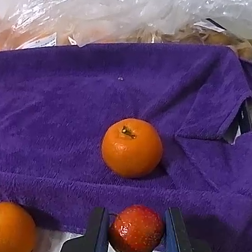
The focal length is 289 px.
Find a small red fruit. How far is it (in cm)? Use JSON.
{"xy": [136, 232], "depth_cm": 10.4}
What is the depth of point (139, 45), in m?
0.306
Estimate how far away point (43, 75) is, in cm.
33.5
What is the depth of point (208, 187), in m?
0.190
